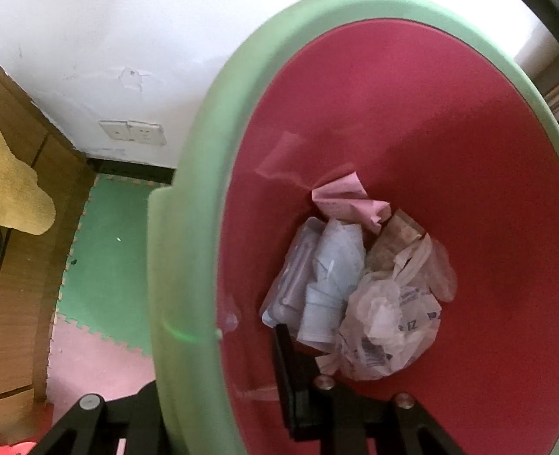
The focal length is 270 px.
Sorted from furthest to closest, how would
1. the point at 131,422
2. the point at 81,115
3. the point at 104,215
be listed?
the point at 104,215
the point at 81,115
the point at 131,422

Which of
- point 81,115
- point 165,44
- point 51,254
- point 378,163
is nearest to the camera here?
point 378,163

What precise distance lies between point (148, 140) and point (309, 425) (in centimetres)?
66.3

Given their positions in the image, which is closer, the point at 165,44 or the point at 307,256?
the point at 307,256

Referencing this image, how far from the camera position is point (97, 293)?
2.338 feet

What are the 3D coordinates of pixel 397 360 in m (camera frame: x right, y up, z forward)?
(0.104, -0.108, 0.194)

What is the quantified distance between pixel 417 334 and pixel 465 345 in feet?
0.171

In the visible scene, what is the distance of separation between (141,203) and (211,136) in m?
0.864

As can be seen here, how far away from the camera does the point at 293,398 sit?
0.239 ft

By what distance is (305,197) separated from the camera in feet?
0.720

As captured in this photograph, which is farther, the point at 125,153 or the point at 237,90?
the point at 125,153

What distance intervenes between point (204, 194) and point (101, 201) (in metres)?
0.943

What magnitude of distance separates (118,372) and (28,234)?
20.50 inches

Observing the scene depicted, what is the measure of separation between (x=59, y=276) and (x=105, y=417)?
0.913 meters

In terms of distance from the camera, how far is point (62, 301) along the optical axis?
0.682 meters

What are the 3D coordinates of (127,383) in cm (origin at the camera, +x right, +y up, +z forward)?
(-48.6, -49.8, 66.3)

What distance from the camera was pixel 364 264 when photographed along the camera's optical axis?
0.253 meters

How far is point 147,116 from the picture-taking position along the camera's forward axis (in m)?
0.485

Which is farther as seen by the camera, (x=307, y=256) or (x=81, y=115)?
(x=81, y=115)

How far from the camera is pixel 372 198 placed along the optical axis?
0.245 meters

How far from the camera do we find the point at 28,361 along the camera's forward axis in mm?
481

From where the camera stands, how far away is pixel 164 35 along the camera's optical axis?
29.4 cm

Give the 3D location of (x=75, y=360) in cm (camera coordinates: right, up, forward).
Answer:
(-69.3, -44.1, 64.3)
